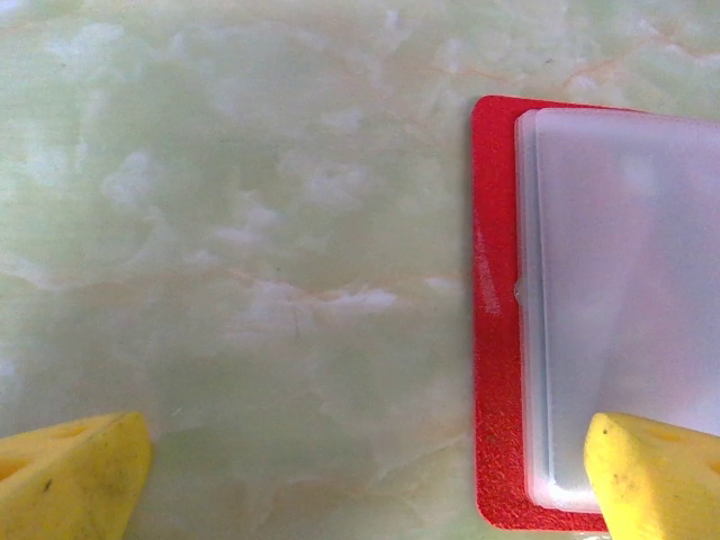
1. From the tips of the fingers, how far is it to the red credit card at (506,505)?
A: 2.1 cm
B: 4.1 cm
B: 4.1 cm
